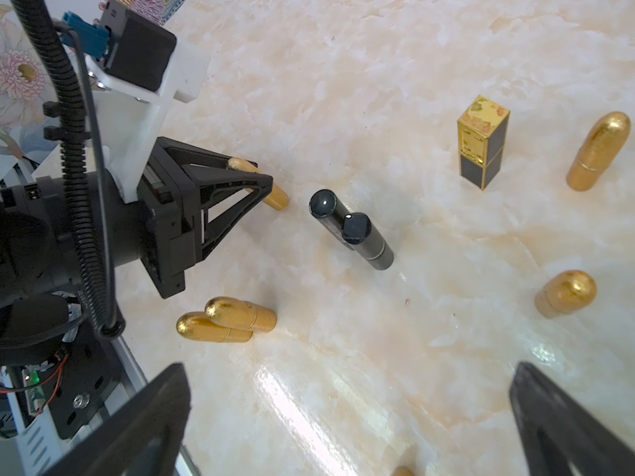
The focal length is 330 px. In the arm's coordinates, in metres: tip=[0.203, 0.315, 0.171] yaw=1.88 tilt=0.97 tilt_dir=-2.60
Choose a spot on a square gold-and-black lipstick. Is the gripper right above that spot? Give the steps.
Square gold-and-black lipstick: at (482, 140)
Going straight down, the gripper lands at: (422, 381)
Offset right in the picture: about 0.059 m
Offset up in the picture: about 0.126 m
Picture right, in the arm's axes = (cos(yaw), sin(yaw)) = (cos(1.88), sin(1.88)) = (-0.304, 0.953)
Picture up, in the arm's axes = (-sin(yaw), cos(yaw)) = (-0.953, -0.304)
Move = offset right * picture right + offset up * picture up = 0.059 * (-0.304, 0.953) + 0.126 * (-0.953, -0.304) = (-0.138, 0.018) m
Target = tip + move = (0.203, 0.315) + (-0.138, 0.018) = (0.065, 0.333) m
Distance to move = sqrt((-0.138)^2 + 0.018^2) = 0.139 m
Lined up (within 0.02 m)? 0.139 >= 0.02, so no
